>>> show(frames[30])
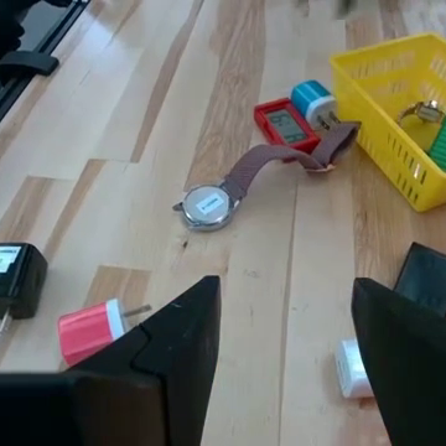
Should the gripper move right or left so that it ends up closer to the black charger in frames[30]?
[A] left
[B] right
[A]
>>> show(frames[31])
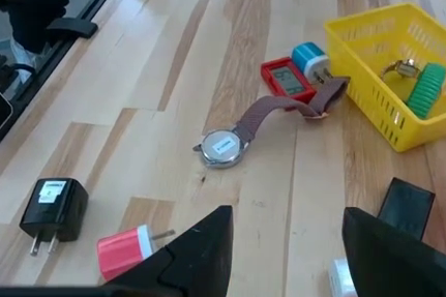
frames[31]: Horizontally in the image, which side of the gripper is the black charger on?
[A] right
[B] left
[B]
